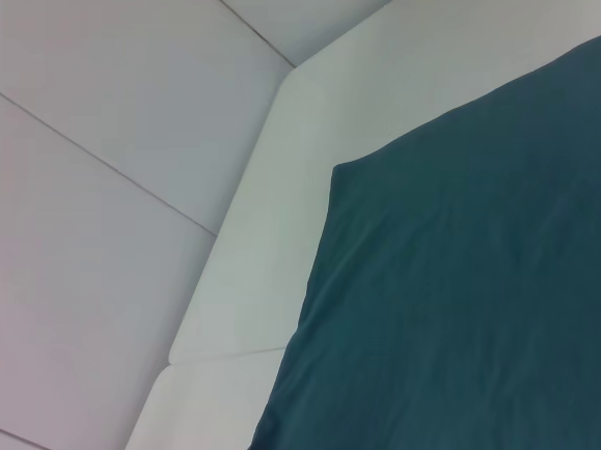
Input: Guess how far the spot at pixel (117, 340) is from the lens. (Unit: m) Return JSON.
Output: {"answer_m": 0.89}
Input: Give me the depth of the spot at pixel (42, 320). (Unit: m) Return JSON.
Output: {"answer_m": 0.83}
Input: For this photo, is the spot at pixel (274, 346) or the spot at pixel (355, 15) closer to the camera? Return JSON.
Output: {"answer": "spot at pixel (274, 346)"}
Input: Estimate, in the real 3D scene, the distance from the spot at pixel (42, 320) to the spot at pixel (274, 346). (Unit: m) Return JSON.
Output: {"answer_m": 0.34}
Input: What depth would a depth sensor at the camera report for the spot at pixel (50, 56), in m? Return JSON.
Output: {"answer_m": 0.89}
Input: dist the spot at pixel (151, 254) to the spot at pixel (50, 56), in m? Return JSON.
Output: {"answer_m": 0.31}
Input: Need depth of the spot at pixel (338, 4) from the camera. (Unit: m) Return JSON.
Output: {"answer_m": 1.02}
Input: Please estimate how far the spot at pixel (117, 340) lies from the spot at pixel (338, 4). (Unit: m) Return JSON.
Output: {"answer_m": 0.62}
